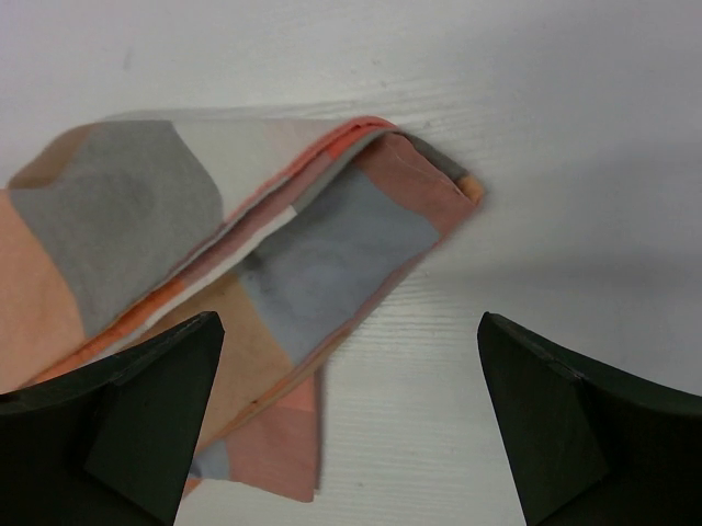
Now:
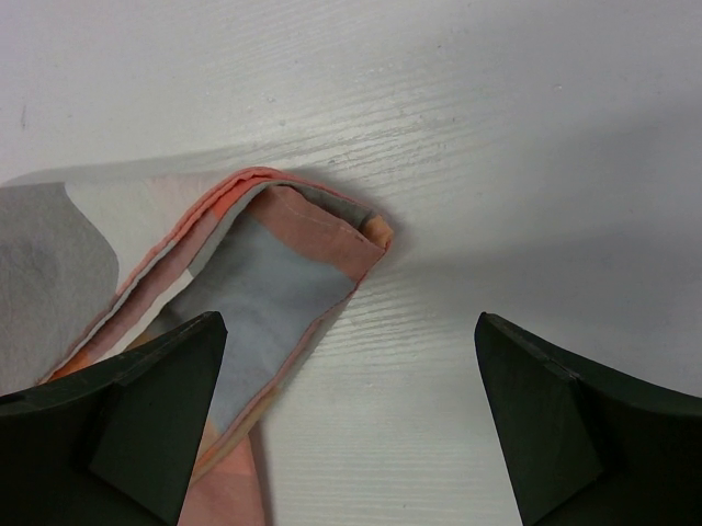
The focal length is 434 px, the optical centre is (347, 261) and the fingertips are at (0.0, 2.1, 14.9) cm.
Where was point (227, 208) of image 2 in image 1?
[343, 150]
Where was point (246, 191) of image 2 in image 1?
[363, 135]
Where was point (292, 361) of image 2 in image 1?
[369, 305]
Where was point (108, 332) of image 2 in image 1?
[204, 260]
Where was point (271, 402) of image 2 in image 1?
[341, 343]
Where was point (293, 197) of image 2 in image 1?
[404, 146]
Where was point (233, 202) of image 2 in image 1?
[350, 145]
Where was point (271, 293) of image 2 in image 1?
[358, 238]
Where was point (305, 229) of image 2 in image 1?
[407, 179]
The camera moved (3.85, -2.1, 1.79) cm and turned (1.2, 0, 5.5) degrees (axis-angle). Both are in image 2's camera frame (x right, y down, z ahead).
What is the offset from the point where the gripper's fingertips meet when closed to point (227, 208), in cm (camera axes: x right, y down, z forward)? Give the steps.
In image 1: (343, 150)
Lens distortion: small
With the camera's turn undone = (343, 150) rotated by (-1.2, 0, -5.5) degrees = (333, 161)
Shift in x = 333 − 227 = 106 px
Pixels from centre = 333 − 347 = -14 px
Depth = (focal length × move right − pixels from centre × move ahead) ÷ shift = (434 × 3.85 − (-14) × 1.79) ÷ 106 = (1670.9 − (-25.06)) ÷ 106 = 1695.96 ÷ 106 = 16.0 cm
Right of the camera = (x − centre x) × depth ÷ focal length = (227 − 347) × 16.0 ÷ 434 = -4.4 cm
Down from the camera = (y − centre y) × depth ÷ focal length = (208 − 261) × 16.0 ÷ 434 = -2.0 cm
From the fingertips = (right, down, depth) − fingertips = (-4.4, -2.0, 16.0) − (0.0, 2.1, 14.9) = (-4.4, -4.1, 1.1) cm
Between the fingers? no
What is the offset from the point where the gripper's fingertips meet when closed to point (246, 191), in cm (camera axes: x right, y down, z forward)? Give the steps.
In image 1: (363, 135)
Lens distortion: small
With the camera's turn undone = (363, 135) rotated by (-1.2, 0, -5.5) degrees = (351, 144)
Shift in x = 351 − 246 = 105 px
Pixels from centre = 351 − 347 = 4 px
Depth = (focal length × move right − pixels from centre × move ahead) ÷ shift = (434 × 3.85 − 4 × 1.79) ÷ 105 = (1670.9 − 7.16) ÷ 105 = 1663.74 ÷ 105 = 15.8 cm
Right of the camera = (x − centre x) × depth ÷ focal length = (246 − 347) × 15.8 ÷ 434 = -3.7 cm
Down from the camera = (y − centre y) × depth ÷ focal length = (191 − 261) × 15.8 ÷ 434 = -2.5 cm
From the fingertips = (right, down, depth) − fingertips = (-3.7, -2.5, 15.8) − (0.0, 2.1, 14.9) = (-3.7, -4.6, 0.9) cm
Between the fingers? no
